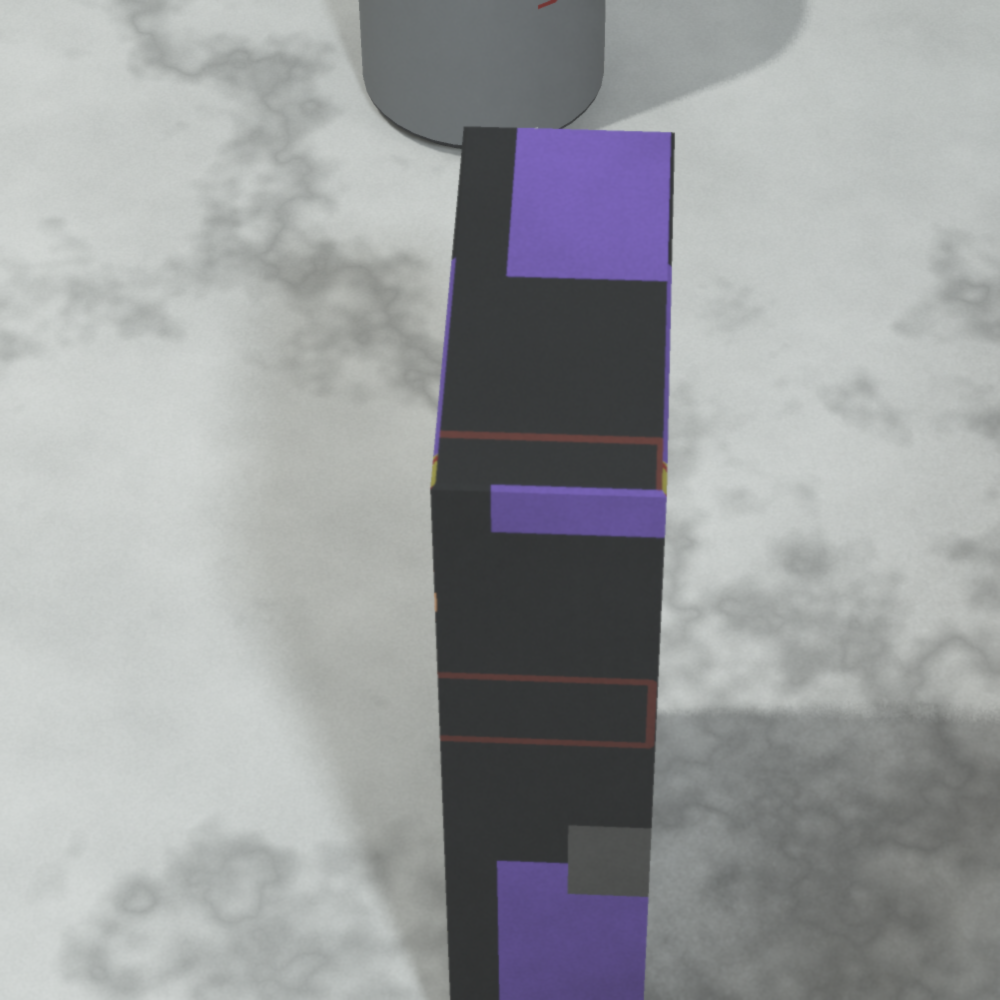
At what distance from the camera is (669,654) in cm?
70.6

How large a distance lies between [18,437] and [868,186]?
23.4 cm

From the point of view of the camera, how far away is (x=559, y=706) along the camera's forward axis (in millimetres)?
545

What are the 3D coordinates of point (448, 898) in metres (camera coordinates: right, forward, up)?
(-0.010, 0.591, -0.077)

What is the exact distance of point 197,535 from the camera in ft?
2.400

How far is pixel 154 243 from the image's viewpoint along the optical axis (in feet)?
2.625

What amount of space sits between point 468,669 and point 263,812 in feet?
0.495

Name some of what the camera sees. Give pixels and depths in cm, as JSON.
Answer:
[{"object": "box", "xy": [552, 556], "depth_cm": 51.5}]

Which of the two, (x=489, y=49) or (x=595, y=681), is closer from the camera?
(x=595, y=681)

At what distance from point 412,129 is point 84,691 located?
20.0cm

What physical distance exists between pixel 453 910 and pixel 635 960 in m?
0.038

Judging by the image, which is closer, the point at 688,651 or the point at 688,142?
the point at 688,651

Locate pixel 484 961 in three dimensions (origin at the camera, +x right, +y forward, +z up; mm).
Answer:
(-3, 606, -91)

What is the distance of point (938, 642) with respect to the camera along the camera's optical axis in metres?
0.707

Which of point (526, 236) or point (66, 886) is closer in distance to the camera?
point (526, 236)

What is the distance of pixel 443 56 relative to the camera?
31.35 inches

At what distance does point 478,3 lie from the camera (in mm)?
781

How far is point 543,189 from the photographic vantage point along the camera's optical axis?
1.811 ft
